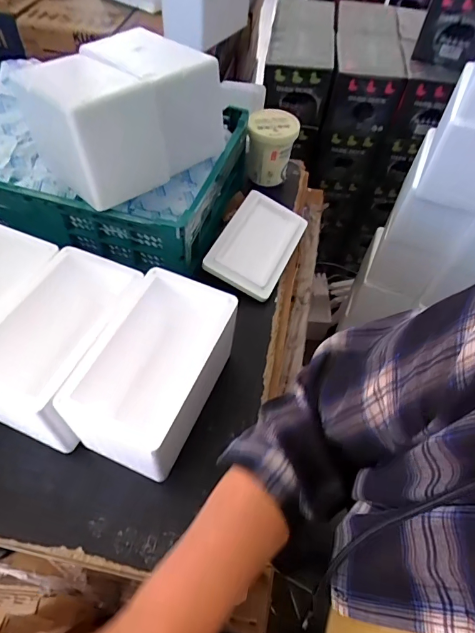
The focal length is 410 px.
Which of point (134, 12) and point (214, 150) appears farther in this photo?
point (134, 12)

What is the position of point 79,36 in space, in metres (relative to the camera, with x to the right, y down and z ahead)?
(-0.400, -0.703, 1.059)

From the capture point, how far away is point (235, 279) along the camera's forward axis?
78.6 cm

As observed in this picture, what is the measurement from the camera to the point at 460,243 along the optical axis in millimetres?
936

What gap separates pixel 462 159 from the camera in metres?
0.750

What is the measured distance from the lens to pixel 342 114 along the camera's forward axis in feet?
3.921

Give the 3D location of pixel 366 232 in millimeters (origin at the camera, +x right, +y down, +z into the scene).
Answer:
(454, -294, 1475)

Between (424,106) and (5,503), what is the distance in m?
1.338

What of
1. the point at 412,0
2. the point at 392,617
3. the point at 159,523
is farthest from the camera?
the point at 412,0

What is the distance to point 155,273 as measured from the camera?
2.014 ft

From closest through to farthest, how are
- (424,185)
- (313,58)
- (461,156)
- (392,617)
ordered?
(392,617)
(461,156)
(424,185)
(313,58)

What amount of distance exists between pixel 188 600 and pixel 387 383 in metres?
0.192

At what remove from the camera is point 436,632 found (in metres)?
0.206

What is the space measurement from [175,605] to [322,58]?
49.93 inches

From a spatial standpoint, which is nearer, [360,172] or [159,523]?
[159,523]

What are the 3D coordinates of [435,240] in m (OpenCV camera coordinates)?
(0.448, -0.168, 0.948)

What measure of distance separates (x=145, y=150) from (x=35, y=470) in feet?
1.812

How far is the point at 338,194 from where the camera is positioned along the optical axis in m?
1.393

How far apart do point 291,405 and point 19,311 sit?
43.3 cm

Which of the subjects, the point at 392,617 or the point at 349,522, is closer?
the point at 392,617

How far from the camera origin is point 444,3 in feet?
3.596

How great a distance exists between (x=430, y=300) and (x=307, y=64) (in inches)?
27.72

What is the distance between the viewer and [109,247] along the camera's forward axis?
0.761 m
